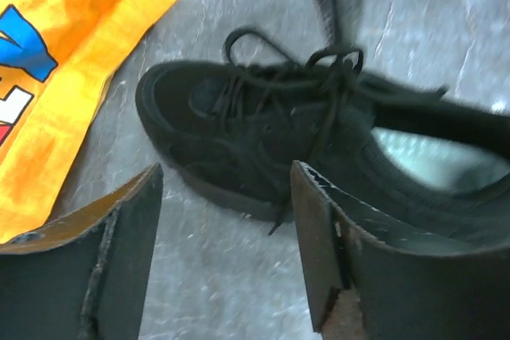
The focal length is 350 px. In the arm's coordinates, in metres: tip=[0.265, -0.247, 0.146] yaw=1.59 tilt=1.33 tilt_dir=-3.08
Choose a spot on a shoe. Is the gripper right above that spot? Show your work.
Shoe: pixel (230, 124)
Spot straight below the gripper: (264, 227)
Error right in the picture ≈ -0.010 m
Error up in the picture ≈ 0.051 m
Picture right, in the arm's axes = (cos(yaw), sin(yaw)) = (cos(1.59), sin(1.59)) = (-0.019, 1.000)
Picture up, in the arm's axes = (-sin(yaw), cos(yaw)) = (-1.000, -0.019)
Move = error right · picture right + error up · picture up = -0.010 · (-0.019, 1.000) + 0.051 · (-1.000, -0.019) = (-0.051, -0.011) m
Goal = tip + move = (0.265, -0.247) + (-0.051, -0.011) = (0.214, -0.258) m
Length of the move = √((-0.051)² + (-0.011)²) = 0.052 m
Lined up (within 0.02 m)? 0.052 ≥ 0.02, so no
